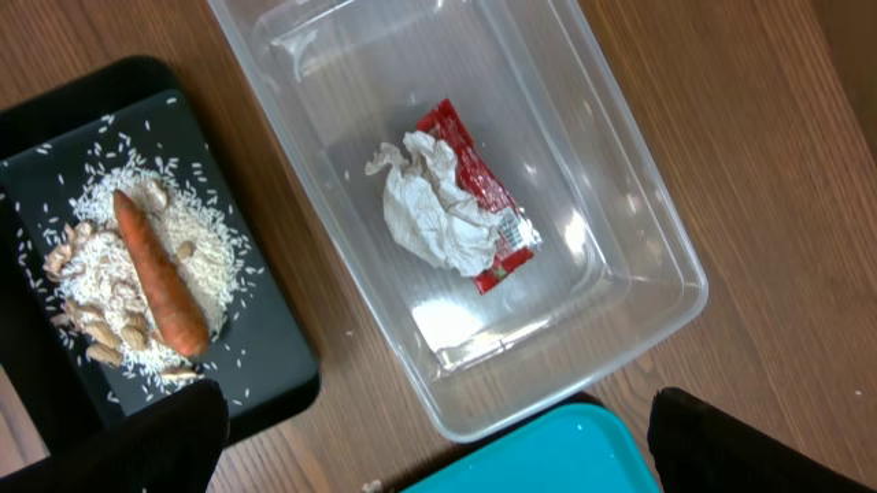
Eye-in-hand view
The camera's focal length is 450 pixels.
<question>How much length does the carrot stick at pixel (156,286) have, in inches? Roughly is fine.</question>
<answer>5 in</answer>
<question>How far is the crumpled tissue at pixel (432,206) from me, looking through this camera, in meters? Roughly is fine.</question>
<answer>0.29 m</answer>
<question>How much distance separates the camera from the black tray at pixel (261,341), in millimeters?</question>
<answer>346 mm</answer>
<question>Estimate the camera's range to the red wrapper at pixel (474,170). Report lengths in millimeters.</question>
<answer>295 mm</answer>
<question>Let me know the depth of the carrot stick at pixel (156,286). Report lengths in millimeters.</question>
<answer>311 mm</answer>
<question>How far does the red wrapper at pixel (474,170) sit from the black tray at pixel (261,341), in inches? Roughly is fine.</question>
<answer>8 in</answer>
